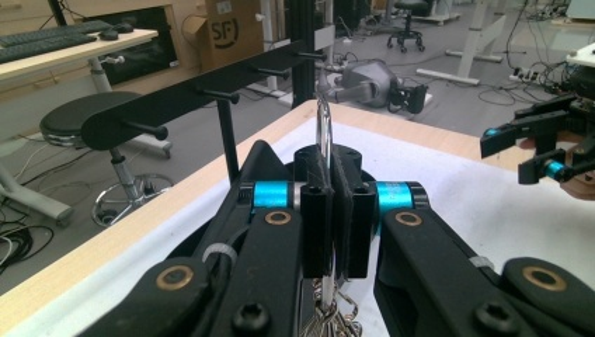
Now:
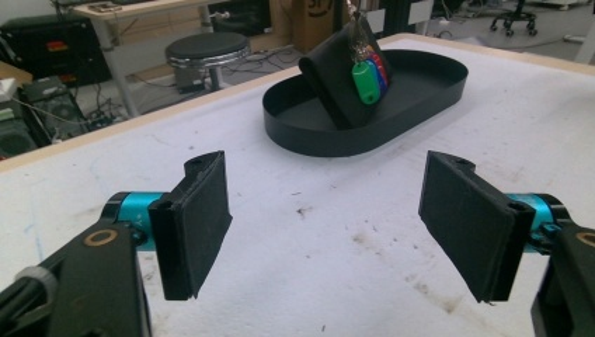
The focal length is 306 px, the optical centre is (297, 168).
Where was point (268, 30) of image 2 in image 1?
[174, 63]
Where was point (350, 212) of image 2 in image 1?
out of view
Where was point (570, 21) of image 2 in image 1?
[448, 36]
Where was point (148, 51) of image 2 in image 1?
[22, 111]
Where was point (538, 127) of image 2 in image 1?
hidden
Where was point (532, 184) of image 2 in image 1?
out of view
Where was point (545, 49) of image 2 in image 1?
[433, 64]
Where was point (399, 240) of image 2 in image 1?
out of view
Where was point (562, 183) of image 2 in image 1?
out of view
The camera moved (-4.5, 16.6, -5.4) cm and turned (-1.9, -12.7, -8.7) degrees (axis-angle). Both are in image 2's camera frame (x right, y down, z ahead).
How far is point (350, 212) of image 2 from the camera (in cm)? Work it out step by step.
Match in image 1: out of view, so can't triangulate
Depth by eye ≈ 24.2 cm
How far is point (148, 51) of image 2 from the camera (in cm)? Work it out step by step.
Match in image 1: (22, 111)
Lens distortion: small
Without the rotation = (22, 111) rotated by (1.9, 12.7, 8.7) degrees = (134, 79)
Disparity in y = 79 - 51 = 28 px
Pixels from centre = 79 - 168 = -89 px
Depth = (focal length × move down - pixels from centre × move ahead) / disparity = (306 × 16.6 - (-89) × (-5.4)) / 28 = (5079.6 - 480.6) / 28 = 4599 / 28 = 164.2 cm
